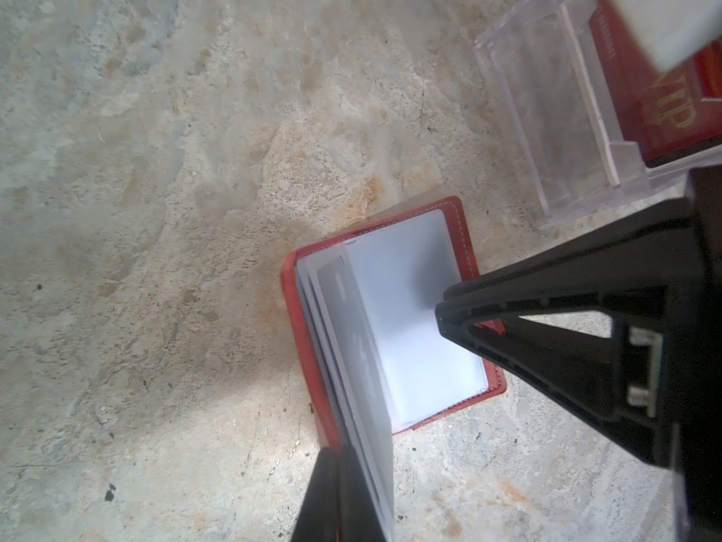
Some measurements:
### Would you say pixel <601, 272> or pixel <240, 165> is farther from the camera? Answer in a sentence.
Pixel <240, 165> is the more distant one.

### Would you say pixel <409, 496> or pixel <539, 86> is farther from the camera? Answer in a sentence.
Pixel <539, 86> is the more distant one.

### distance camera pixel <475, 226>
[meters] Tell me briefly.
Around 0.18 m.

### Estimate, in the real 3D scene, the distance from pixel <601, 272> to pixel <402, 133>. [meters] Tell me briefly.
~0.11 m

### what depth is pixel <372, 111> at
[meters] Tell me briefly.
About 0.16 m.

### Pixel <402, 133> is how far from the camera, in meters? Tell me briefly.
Maybe 0.17 m.

